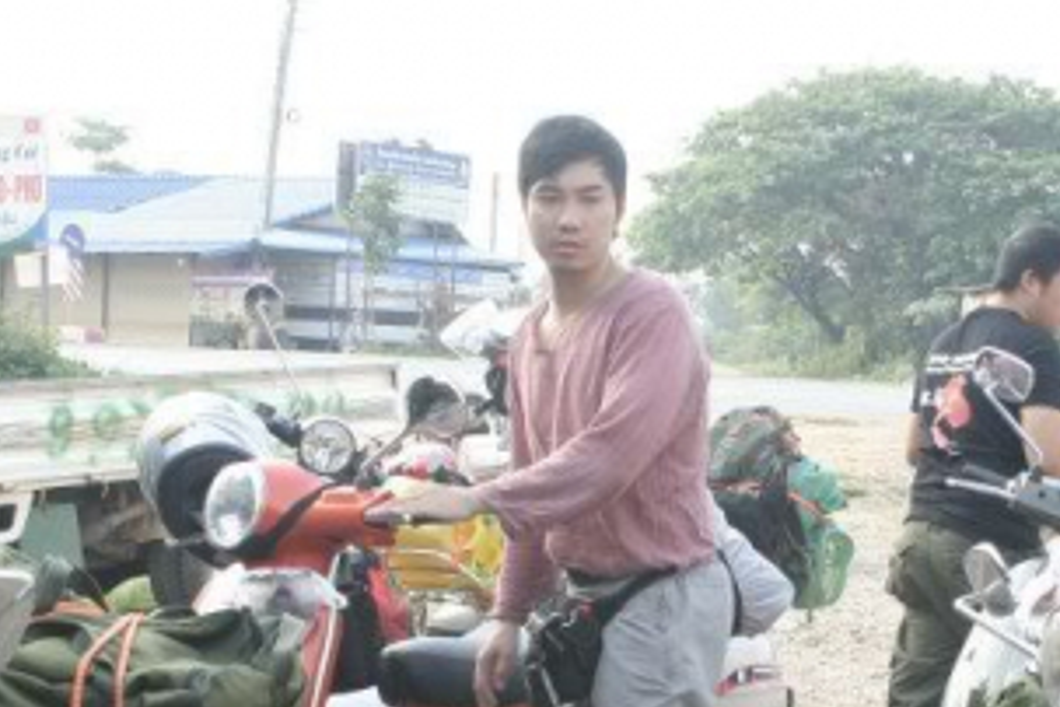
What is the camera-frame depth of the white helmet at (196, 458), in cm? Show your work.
Edges: (253, 408), (156, 519)
Physical size across the line of sight ~ 30.5 cm
Size in pixels = sqrt((253 - 156)**2 + (519 - 408)**2) = 147 px
Focal length ~ 2200 px
Distance = focal length * physical size / size in pixels = 2200 * 30.5 / 147 = 456.5 cm
